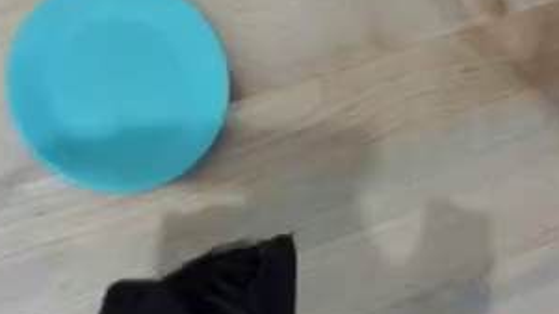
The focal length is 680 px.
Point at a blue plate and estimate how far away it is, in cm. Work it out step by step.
Location: (117, 64)
Opposite edges: (8, 84), (227, 84)
Span in pixels = 227 − 8 = 219 px
Physical span ≈ 11.4 cm
Depth = focal length × physical span / span in pixels = 680 × 11.4 / 219 = 35.4 cm
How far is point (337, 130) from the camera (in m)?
0.386
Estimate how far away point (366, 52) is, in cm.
38.8
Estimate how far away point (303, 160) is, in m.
0.383
